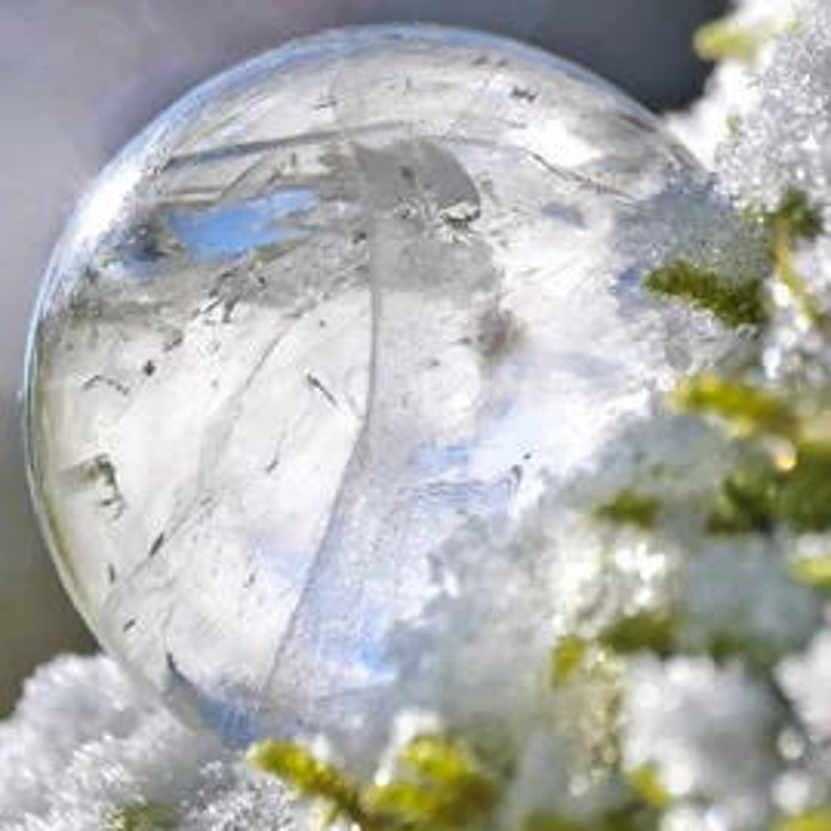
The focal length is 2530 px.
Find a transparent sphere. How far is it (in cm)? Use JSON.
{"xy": [340, 349], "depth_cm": 13.5}
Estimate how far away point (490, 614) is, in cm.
11.1
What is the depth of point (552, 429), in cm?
12.8
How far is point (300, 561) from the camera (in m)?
0.132
